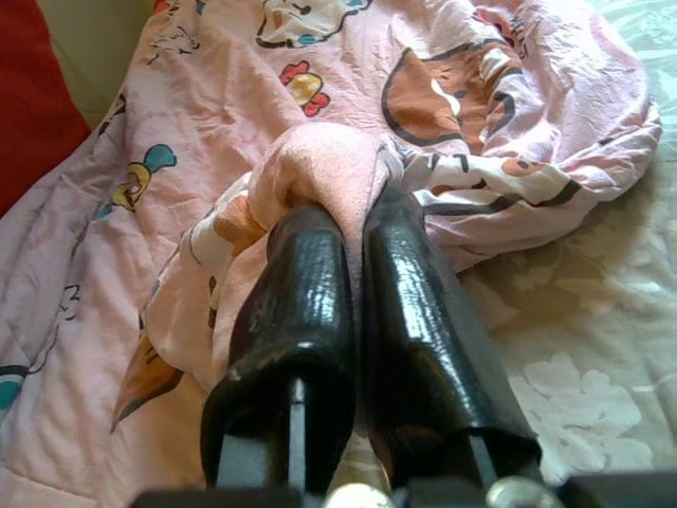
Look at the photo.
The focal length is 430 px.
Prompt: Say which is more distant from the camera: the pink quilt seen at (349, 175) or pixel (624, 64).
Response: Pixel (624, 64)

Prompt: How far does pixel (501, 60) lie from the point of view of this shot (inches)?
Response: 19.4 inches

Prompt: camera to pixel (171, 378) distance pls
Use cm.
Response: 33.8 centimetres

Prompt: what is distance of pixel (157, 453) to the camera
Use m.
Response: 0.304 metres

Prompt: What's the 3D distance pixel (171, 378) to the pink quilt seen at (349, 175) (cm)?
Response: 31.1 centimetres

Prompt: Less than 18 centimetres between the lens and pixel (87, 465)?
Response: No

